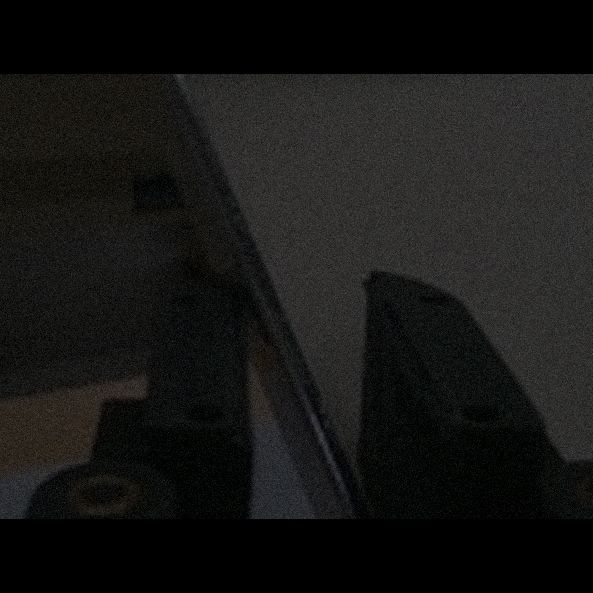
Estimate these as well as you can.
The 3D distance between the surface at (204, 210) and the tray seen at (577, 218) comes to 0.093 m.
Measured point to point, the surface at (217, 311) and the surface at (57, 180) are 1.370 m apart.
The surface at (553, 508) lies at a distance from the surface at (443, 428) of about 0.011 m.
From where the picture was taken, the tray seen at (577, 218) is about 0.186 m away.
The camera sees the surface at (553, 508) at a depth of 0.071 m.
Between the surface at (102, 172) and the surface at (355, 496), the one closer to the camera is the surface at (355, 496).
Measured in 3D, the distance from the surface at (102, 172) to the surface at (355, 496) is 1.400 m.
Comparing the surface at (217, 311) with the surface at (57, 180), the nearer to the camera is the surface at (217, 311).
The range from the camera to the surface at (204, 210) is 0.122 m.
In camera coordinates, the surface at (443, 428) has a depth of 0.077 m.
